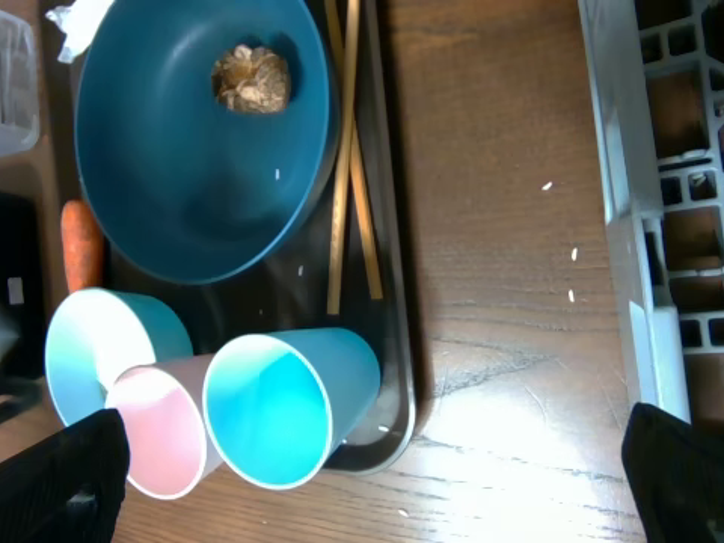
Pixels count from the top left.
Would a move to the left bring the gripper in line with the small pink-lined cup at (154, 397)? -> yes
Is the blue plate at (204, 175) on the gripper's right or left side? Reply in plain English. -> Left, I think.
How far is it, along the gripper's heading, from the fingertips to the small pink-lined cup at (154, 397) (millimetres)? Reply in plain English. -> 164mm or so.
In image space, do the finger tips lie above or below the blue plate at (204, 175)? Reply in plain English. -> In the image, the finger tips are below the blue plate at (204, 175).
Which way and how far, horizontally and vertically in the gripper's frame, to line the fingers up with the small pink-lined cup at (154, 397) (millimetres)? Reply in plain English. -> It's 135mm to the left and 122mm down in the gripper's frame.
